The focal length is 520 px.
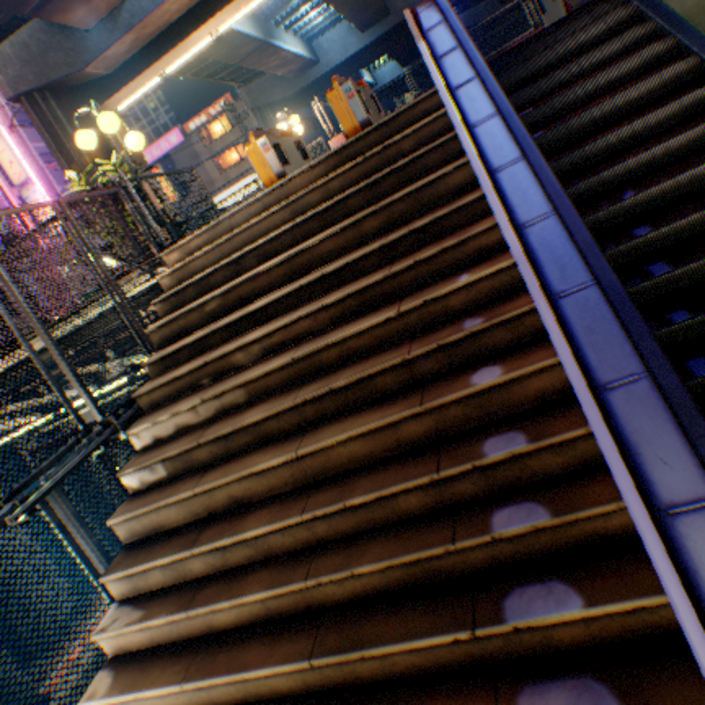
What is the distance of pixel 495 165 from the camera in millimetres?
3453

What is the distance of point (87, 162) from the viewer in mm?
17327

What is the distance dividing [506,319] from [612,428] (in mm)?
1329

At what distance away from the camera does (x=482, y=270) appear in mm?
3871

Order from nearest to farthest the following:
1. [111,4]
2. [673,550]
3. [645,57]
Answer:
[673,550] < [645,57] < [111,4]

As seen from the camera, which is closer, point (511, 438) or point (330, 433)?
point (511, 438)

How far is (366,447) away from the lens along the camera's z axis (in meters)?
3.82

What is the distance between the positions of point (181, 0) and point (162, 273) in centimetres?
1255

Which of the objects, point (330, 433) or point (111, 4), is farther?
point (111, 4)

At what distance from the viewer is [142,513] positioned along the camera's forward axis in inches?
179

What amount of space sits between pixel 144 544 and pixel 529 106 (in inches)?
216

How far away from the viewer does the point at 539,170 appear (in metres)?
3.15

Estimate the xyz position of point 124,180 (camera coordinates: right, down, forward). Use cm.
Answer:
(-323, -245, 701)

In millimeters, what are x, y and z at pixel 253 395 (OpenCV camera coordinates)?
(-898, 365, 4699)

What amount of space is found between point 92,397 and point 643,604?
15.8ft

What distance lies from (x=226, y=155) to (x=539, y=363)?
174 feet

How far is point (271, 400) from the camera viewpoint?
449 centimetres

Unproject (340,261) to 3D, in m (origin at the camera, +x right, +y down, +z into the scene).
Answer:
(-0.12, -0.87, 4.81)

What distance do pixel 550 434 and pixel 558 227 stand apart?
1180 millimetres

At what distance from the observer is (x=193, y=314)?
5709 mm

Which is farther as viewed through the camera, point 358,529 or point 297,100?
point 297,100

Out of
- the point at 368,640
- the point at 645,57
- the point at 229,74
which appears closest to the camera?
the point at 368,640

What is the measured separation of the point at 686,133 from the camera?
4.13 meters
